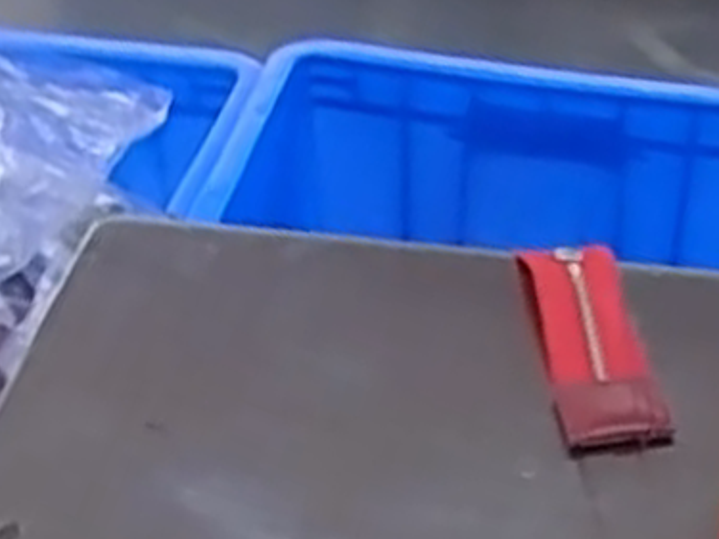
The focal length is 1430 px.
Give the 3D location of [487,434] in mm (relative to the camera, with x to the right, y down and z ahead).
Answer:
(41, 53, 455)

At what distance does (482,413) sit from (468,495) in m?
0.037

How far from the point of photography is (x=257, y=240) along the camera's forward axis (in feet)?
1.741

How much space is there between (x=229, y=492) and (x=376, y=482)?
0.045 metres

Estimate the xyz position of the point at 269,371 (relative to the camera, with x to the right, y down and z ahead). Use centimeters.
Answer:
(-2.9, 3.4, 48.2)

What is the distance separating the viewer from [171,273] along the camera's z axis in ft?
1.713

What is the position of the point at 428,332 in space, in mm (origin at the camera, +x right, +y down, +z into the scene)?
(24, 22, 490)

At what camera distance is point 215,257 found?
0.528 m

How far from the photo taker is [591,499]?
43.7cm

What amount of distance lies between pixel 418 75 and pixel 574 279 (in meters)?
0.478

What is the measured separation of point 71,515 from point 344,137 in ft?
1.909

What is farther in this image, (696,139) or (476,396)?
(696,139)

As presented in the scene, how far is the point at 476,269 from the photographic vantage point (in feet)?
1.679

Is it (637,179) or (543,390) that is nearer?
(543,390)

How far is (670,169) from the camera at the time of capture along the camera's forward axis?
3.119ft

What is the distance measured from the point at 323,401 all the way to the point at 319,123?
0.537 metres

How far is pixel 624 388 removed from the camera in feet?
1.513

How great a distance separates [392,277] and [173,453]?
0.346 feet

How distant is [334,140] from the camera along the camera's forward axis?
99.3cm

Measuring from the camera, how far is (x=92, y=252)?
527 millimetres
